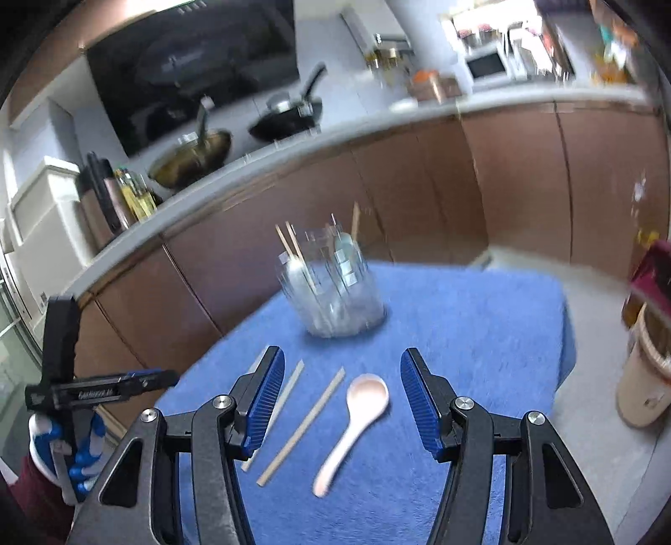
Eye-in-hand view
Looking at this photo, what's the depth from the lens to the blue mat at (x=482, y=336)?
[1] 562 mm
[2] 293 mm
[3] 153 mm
2
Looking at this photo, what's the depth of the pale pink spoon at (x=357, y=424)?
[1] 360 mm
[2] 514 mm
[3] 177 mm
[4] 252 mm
4
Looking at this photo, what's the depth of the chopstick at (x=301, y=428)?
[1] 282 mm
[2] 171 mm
1
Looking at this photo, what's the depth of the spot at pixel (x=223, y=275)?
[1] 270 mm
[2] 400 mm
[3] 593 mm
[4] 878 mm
3
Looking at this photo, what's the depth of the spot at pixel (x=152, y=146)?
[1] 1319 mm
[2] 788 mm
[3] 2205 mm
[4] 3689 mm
2
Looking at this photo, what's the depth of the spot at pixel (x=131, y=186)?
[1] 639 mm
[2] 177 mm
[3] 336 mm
1
